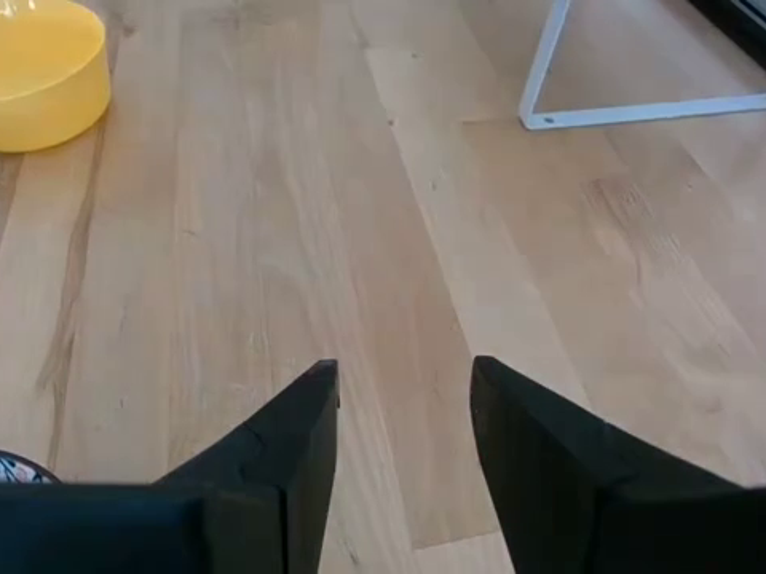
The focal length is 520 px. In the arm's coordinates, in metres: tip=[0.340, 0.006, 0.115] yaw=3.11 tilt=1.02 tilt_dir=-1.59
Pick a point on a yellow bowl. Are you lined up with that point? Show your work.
Yellow bowl: at (2, 62)
Where the gripper would land if lowered straight down: (384, 521)
Error right in the picture ≈ -0.258 m
Error up in the picture ≈ 0.291 m
Picture right, in the arm's axes = (cos(yaw), sin(yaw)) = (cos(3.11), sin(3.11)) = (-1.000, 0.032)
Picture up, in the arm's axes = (-sin(yaw), cos(yaw)) = (-0.032, -1.000)
Move = error right × picture right + error up × picture up = -0.258 × (-1.000, 0.032) + 0.291 × (-0.032, -1.000) = (0.249, -0.299) m
Goal = tip + move = (0.340, 0.006) + (0.249, -0.299) = (0.589, -0.293) m
Distance to move = √(0.249² + (-0.299)²) = 0.389 m
Lined up (within 0.02 m)? 0.389 ≥ 0.02, so no
